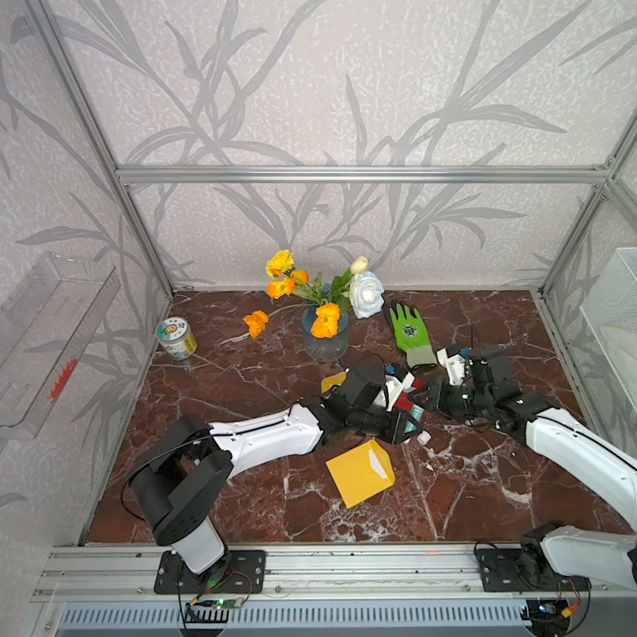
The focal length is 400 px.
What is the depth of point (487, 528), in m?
0.81
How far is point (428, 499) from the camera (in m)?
0.84
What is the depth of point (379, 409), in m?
0.74
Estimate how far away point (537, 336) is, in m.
1.12
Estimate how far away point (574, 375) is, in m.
1.08
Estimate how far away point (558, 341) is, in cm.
114.8
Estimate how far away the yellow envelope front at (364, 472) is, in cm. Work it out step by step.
Physical size ≈ 11.0 cm
Edges: (352, 449), (375, 496)
Size in pixels = √((375 − 352)² + (496 − 449)²) = 52 px
Depth = focal length × physical size / size in pixels = 400 × 11.0 / 52 = 84.6 cm
